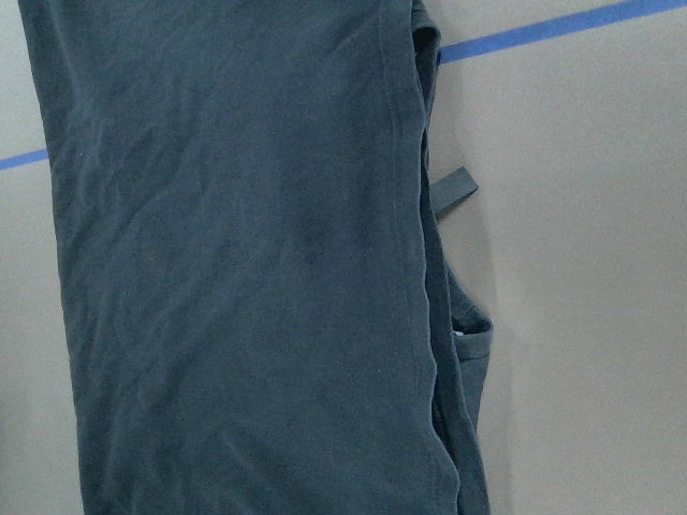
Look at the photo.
how far between the surface at (398, 243) and the surface at (229, 359) Answer: Just about 156 mm.
Next: the surface at (243, 423) or the surface at (104, 300), which is closer to the camera? Answer: Going with the surface at (243, 423).
What's the distance to the surface at (229, 359) from the camera position? Answer: It's roughly 361 mm from the lens.
Which one is more in the foreground, the surface at (578, 359) or the surface at (309, 432)? Answer: the surface at (578, 359)
From where this photo was taken, how far away is the surface at (398, 243)? Answer: It's 300 mm away.
